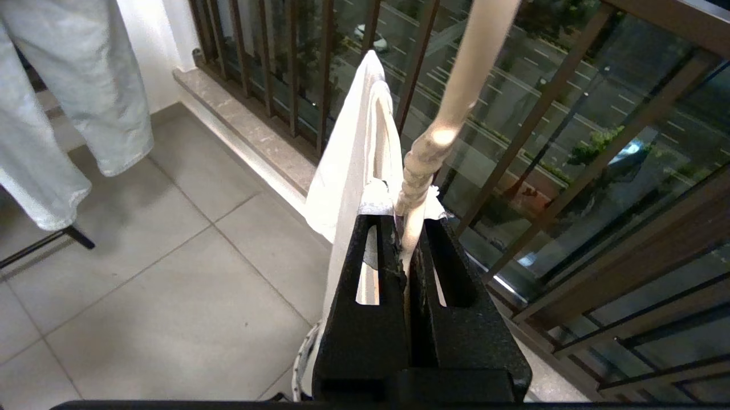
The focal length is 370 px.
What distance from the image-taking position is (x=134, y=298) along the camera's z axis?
1.245m

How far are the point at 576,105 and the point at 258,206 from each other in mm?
1190

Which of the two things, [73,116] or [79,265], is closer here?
[73,116]

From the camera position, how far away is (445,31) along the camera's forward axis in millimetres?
669

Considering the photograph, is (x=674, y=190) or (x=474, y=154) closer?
(x=674, y=190)

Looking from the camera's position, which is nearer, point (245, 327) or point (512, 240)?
point (512, 240)

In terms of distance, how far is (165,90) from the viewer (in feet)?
5.026

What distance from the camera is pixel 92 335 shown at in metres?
1.171

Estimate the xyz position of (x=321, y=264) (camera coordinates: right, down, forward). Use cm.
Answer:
(-15.6, 21.4, 135.8)

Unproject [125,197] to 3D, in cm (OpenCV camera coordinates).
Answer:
(-94.6, -3.6, 145.6)

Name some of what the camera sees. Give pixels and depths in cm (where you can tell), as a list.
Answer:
- tiled floor (142, 255): 132.9 cm
- laundry basket (301, 359)

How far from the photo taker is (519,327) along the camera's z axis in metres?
0.942

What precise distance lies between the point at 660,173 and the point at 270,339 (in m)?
1.111

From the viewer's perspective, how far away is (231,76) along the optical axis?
1.388 m

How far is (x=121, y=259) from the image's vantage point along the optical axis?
1316mm

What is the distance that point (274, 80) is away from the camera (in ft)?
3.936

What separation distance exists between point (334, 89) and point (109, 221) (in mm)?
1038

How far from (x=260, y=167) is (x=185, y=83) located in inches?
17.42
